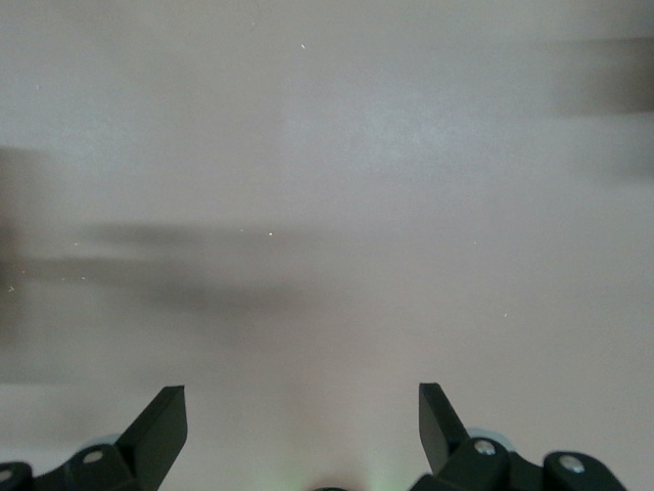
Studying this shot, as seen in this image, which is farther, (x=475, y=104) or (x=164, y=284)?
(x=164, y=284)

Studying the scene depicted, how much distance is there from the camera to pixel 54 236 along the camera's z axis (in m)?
0.622

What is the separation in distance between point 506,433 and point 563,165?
445 millimetres

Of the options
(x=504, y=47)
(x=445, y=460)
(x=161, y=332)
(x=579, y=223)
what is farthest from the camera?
(x=161, y=332)

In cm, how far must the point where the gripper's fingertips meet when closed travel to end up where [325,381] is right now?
51.6

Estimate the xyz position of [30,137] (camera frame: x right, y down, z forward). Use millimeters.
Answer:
(-455, -166, 595)

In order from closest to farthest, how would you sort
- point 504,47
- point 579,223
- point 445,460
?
point 445,460 → point 504,47 → point 579,223

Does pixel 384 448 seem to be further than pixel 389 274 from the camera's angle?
Yes

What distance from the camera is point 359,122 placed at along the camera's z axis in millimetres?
578

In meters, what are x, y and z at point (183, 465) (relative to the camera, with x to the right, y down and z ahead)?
(-0.258, 0.386, 0.692)

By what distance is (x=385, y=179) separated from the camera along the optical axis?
59.2 cm

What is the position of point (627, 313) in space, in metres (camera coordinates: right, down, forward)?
(0.471, 0.105, 0.618)

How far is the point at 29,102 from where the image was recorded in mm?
585

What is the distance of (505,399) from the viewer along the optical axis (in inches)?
25.62

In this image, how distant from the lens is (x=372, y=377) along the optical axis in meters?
0.651

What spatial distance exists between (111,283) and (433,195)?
0.527 meters

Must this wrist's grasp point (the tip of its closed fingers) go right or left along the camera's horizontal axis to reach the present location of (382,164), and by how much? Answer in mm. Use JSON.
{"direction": "right", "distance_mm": 90}

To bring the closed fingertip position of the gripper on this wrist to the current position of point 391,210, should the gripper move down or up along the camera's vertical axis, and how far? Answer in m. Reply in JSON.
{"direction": "up", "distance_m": 0.116}

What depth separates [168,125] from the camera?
586mm

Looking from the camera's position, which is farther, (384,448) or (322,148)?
(384,448)

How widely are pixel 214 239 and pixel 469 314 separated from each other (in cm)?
41.9

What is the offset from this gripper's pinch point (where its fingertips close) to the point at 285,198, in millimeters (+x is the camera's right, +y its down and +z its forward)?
(-56, -133, 438)

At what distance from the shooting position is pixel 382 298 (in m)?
0.625

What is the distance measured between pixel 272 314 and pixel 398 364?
22.0 cm

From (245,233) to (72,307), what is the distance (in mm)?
318

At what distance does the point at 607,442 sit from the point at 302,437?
20.21 inches

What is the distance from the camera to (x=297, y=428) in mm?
672
